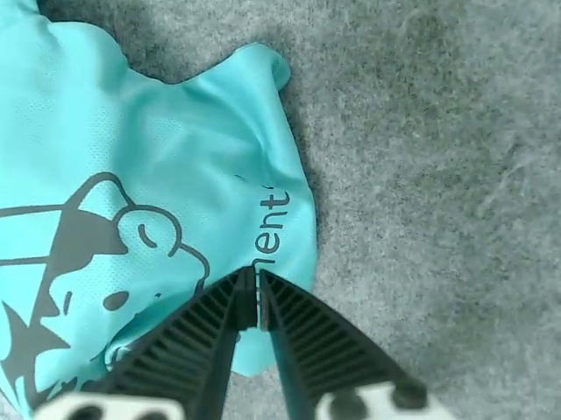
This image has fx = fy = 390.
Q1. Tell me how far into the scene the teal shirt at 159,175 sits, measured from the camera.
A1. 17.0 cm

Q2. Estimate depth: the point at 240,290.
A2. 11.9 cm

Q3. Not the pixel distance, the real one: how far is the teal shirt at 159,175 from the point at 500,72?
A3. 18.7 cm

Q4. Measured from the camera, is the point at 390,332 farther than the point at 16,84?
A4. Yes

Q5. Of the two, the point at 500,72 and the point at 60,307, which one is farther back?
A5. The point at 500,72

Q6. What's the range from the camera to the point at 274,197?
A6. 19.5 cm

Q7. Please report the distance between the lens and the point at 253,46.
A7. 19.1 cm

